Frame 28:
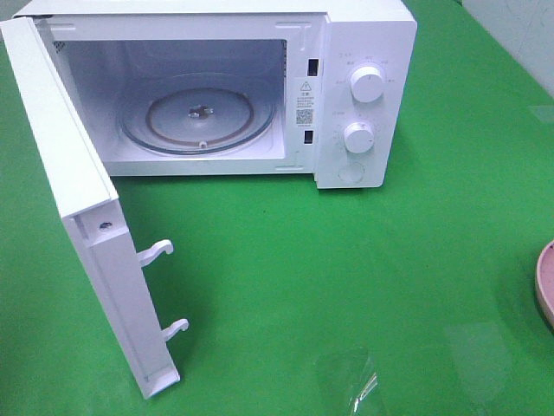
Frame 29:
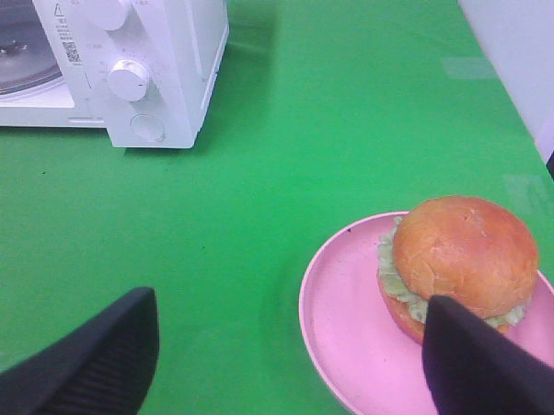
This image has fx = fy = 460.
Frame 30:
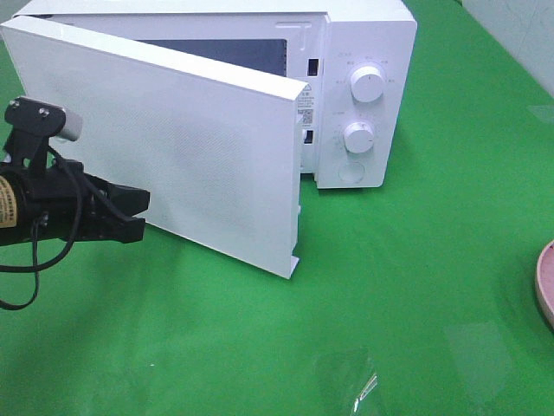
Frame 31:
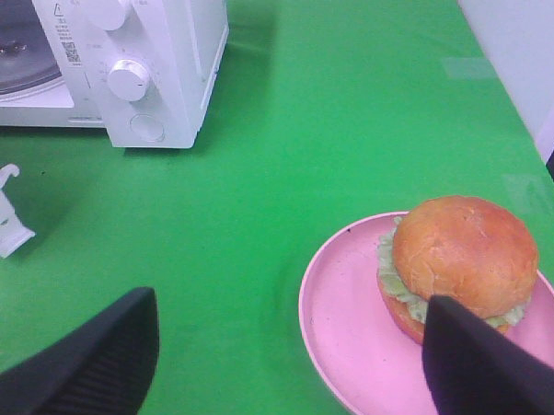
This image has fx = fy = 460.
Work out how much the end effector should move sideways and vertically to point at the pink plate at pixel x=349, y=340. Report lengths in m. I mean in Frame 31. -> right: 0.05, down: 0.16
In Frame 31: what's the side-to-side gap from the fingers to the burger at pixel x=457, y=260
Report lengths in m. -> right: 0.10
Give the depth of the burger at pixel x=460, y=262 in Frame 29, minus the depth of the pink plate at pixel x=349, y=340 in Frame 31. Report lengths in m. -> -0.08
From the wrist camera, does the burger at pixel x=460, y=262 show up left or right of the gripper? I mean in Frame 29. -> right
